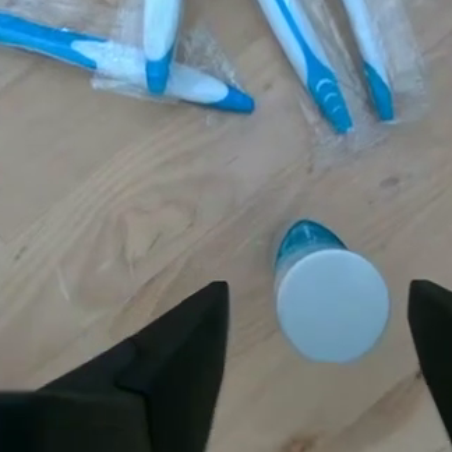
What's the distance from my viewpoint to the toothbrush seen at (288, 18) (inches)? 6.9
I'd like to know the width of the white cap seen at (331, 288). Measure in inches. 1.0
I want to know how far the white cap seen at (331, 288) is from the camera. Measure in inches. 3.9
